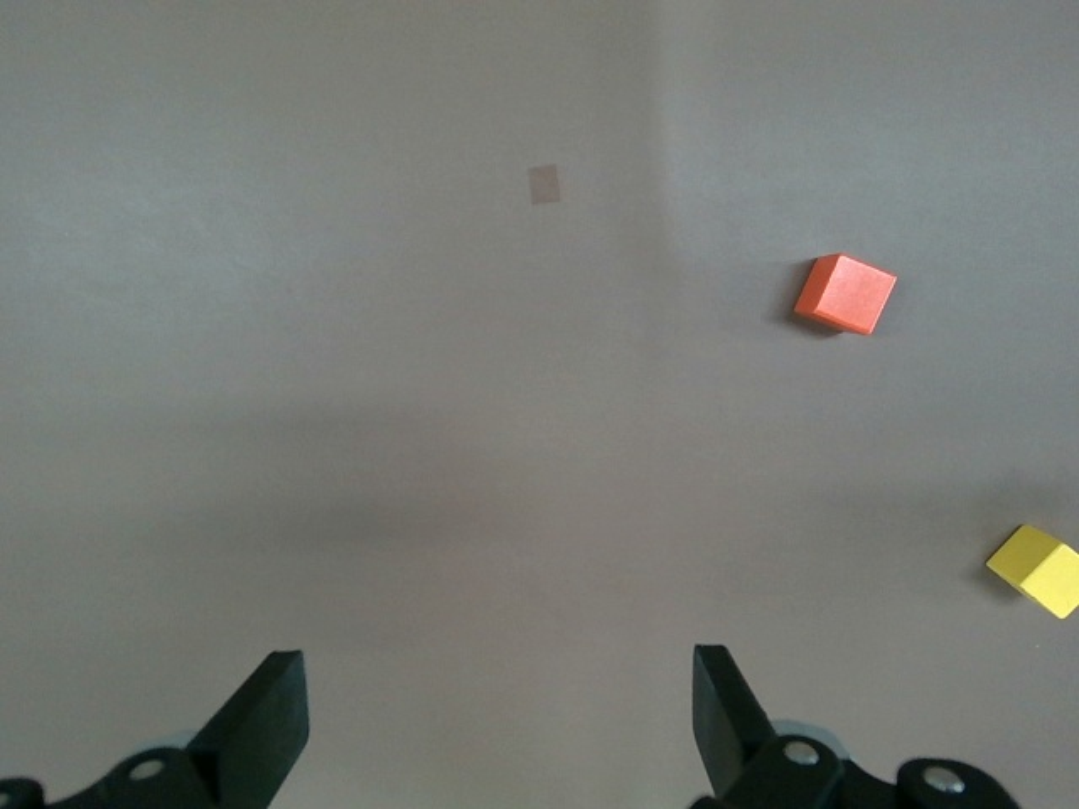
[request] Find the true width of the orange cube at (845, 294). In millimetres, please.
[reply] 60 mm
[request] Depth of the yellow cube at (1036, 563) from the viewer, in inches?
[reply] 21.4 in
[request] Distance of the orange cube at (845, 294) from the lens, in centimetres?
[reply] 49.9 cm
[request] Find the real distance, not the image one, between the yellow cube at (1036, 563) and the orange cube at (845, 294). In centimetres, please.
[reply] 28.8 cm
